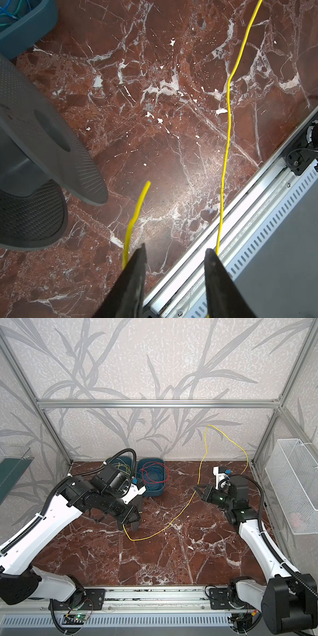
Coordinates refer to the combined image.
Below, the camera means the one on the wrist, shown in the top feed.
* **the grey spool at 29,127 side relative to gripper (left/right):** left
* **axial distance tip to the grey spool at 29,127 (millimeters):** 82
